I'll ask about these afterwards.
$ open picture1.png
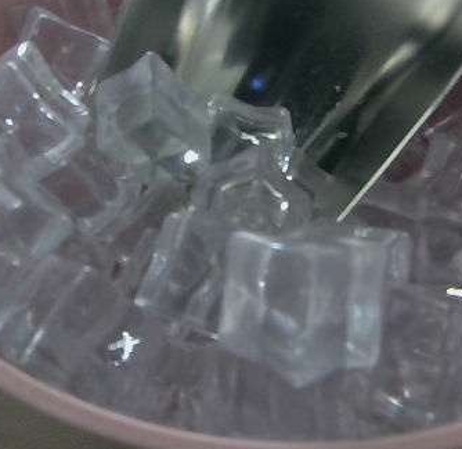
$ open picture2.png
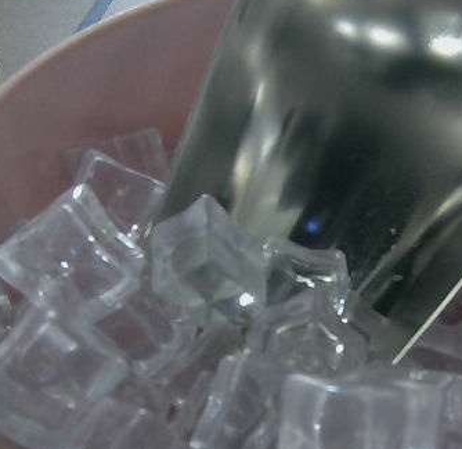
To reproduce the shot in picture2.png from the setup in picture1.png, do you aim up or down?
up
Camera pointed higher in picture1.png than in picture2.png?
no
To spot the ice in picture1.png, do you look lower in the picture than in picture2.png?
no
